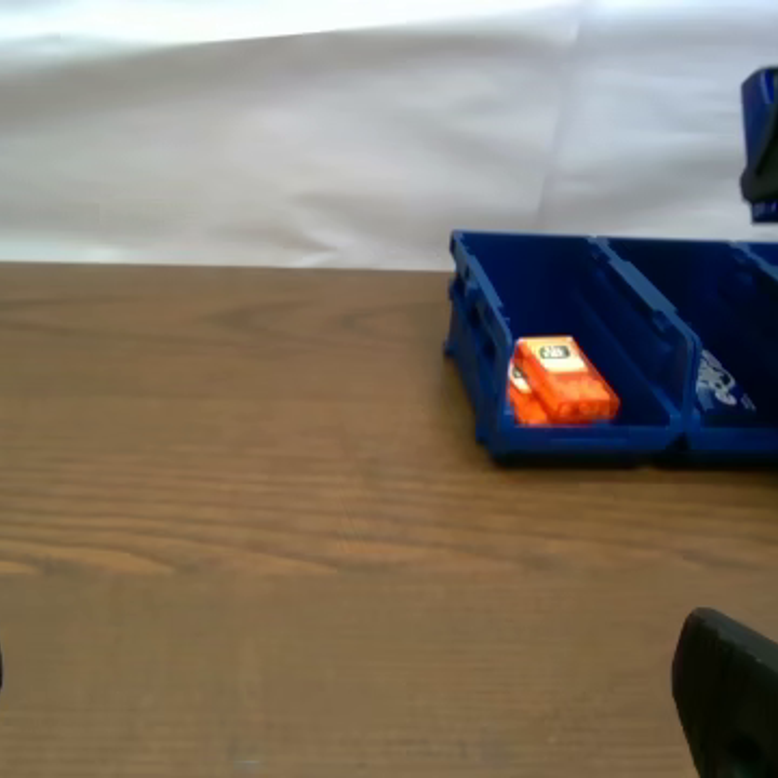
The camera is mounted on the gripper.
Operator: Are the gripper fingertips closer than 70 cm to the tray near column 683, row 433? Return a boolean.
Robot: true
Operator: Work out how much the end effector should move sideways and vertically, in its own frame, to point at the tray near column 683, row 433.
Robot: right 17.2 cm / down 10.8 cm
